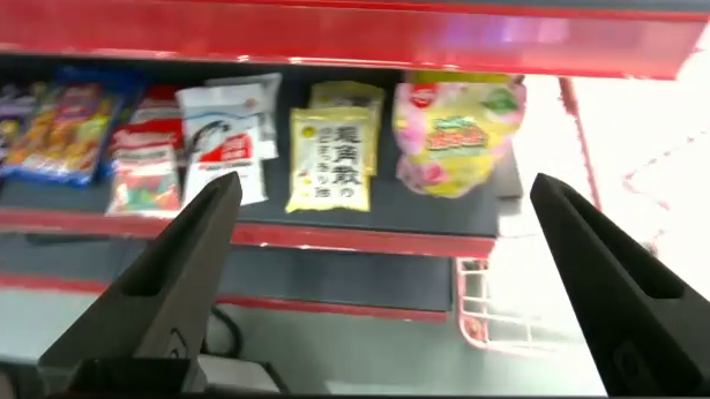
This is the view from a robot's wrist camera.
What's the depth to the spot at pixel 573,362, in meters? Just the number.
0.945
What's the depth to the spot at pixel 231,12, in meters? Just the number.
0.221
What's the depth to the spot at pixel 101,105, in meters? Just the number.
0.663
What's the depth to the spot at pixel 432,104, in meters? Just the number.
0.483
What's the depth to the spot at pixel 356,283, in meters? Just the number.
0.952
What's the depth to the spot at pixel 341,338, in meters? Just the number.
0.989
